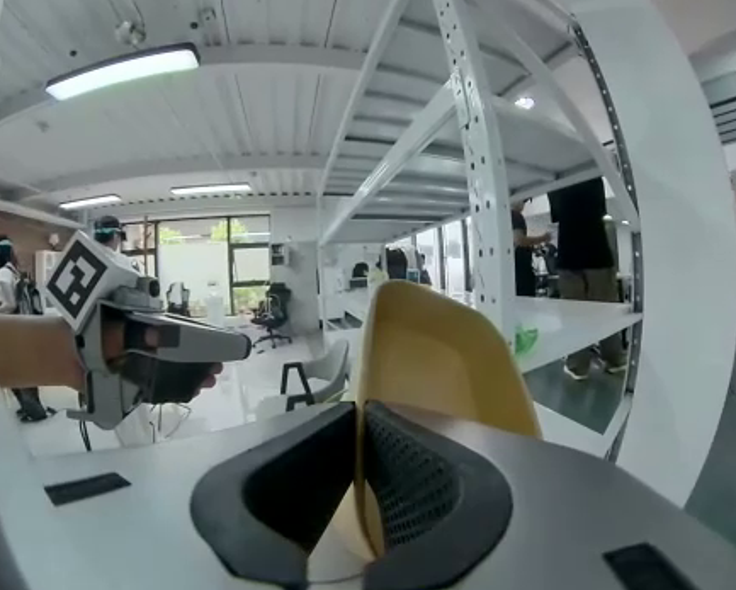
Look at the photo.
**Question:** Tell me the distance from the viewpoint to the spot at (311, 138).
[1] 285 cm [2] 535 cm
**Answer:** 1

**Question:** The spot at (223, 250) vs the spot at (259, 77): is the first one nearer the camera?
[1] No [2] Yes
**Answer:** 1

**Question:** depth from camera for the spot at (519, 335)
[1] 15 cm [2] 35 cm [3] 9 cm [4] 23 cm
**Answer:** 2

